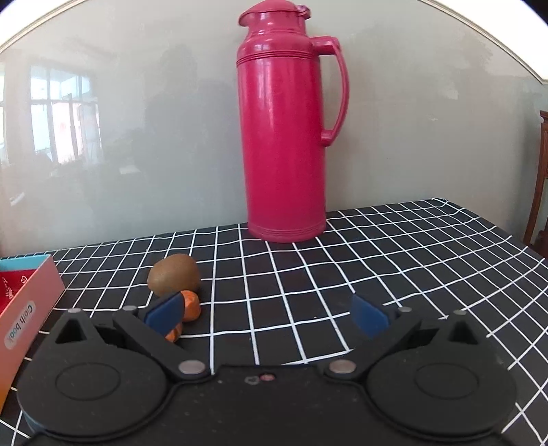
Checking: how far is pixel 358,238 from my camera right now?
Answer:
38.5 centimetres.
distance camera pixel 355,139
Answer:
46.8 centimetres.
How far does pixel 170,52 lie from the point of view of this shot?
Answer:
34.8 centimetres.
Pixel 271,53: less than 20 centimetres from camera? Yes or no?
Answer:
No.
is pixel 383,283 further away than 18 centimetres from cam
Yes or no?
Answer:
Yes.
